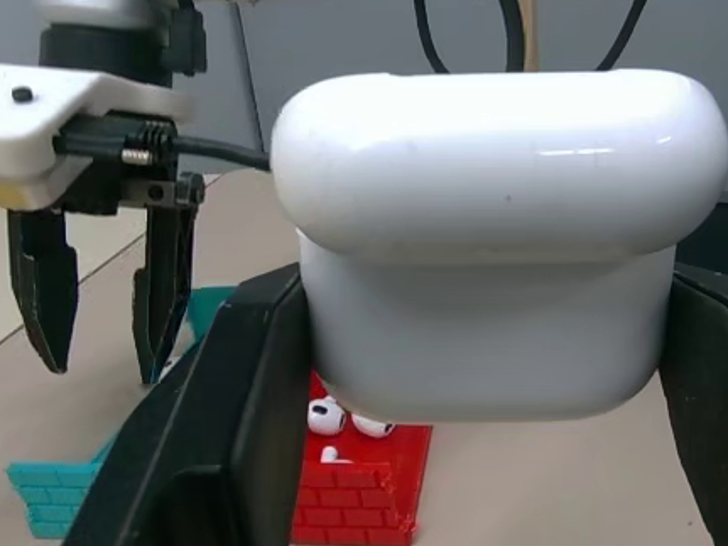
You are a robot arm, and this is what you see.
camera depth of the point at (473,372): 0.087 m
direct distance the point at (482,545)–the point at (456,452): 0.048 m
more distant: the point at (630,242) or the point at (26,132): the point at (26,132)
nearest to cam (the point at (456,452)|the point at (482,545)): the point at (482,545)
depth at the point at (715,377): 0.074 m
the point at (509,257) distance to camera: 0.074 m
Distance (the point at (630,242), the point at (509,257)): 0.013 m
